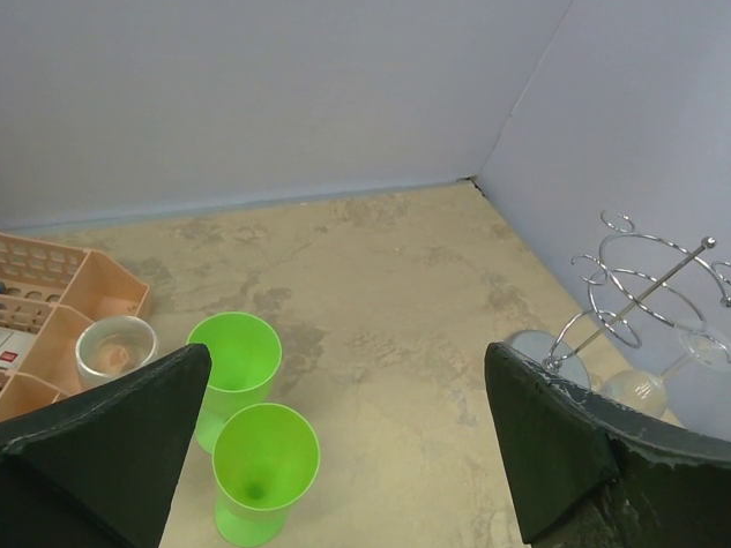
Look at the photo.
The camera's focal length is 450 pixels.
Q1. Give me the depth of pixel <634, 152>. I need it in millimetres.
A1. ~748 millimetres

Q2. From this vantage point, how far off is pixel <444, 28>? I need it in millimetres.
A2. ~713 millimetres

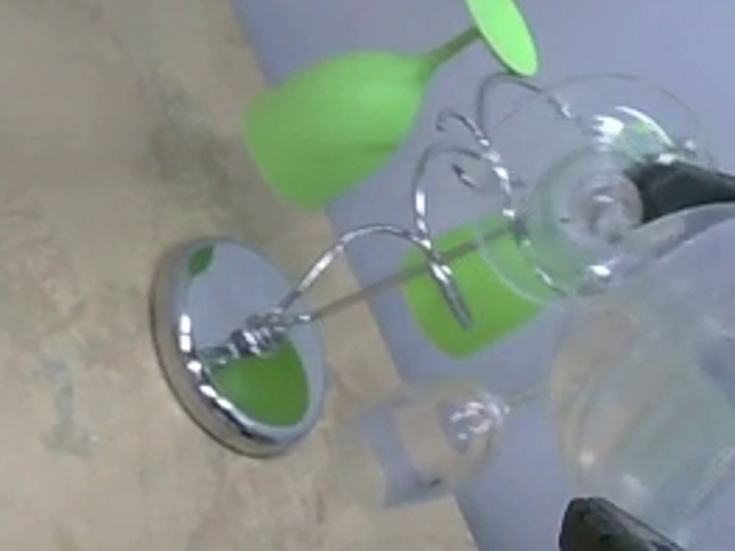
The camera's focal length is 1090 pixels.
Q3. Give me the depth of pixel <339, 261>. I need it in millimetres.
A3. ~873 millimetres

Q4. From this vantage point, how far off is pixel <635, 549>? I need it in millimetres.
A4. ~119 millimetres

